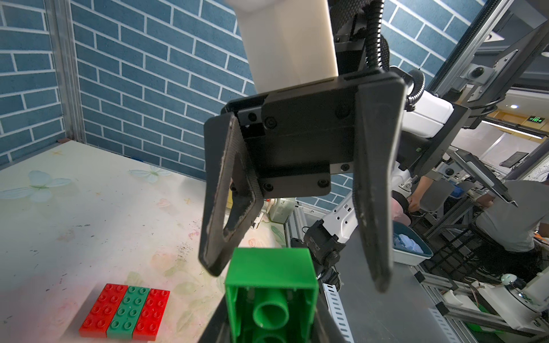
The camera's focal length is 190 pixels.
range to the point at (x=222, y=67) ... 54.8 centimeters
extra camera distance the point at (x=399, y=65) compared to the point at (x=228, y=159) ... 44.3 centimeters
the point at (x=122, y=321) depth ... 28.1 centimeters
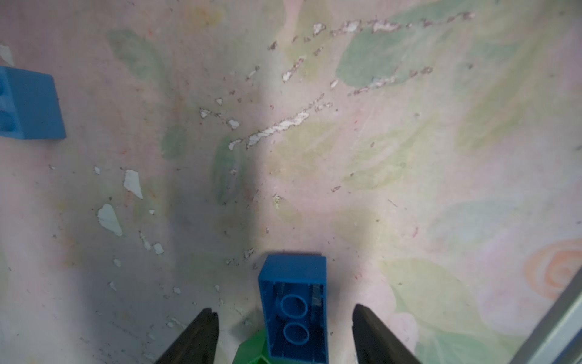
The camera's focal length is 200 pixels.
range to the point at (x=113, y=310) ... 15.4 centimeters
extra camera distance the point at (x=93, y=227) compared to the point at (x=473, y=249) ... 4.1 centimeters
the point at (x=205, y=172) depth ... 10.5 centimeters
